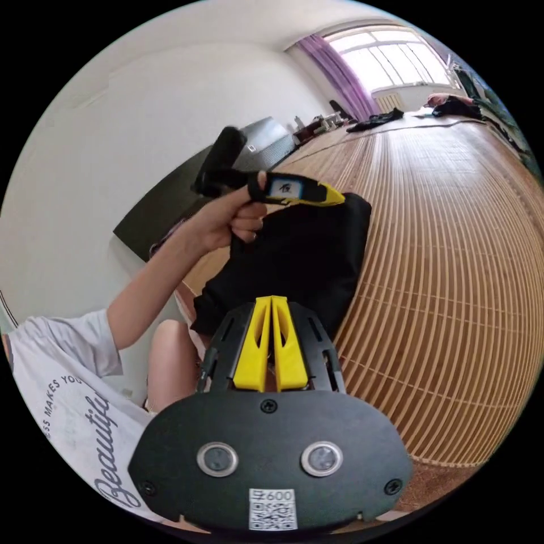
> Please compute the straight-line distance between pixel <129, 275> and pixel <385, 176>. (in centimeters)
about 168.2 centimeters
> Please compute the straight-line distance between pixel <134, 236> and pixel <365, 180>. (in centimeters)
about 152.1 centimeters
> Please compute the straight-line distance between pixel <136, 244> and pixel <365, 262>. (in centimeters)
about 149.5 centimeters
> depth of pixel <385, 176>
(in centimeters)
about 30.0 centimeters
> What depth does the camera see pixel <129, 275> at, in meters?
about 1.059 meters
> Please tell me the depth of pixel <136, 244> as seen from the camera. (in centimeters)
about 103.5 centimeters
